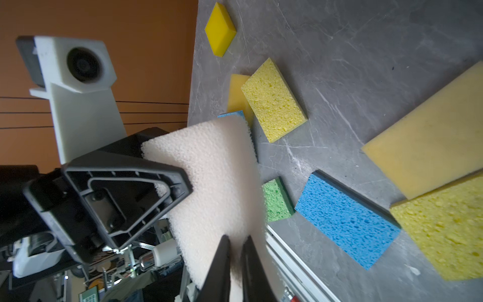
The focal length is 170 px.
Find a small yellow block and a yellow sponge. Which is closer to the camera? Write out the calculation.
Small yellow block: pixel (220, 30), depth ~ 39.7 cm
Yellow sponge: pixel (270, 98), depth ~ 30.6 cm
Depths: 30.6 < 39.7
Answer: yellow sponge
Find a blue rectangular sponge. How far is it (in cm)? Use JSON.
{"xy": [359, 231], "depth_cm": 23.3}
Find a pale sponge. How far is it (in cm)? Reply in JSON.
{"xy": [210, 148], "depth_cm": 9.0}
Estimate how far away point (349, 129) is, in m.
0.242
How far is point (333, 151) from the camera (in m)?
0.260
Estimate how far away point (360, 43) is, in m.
0.222
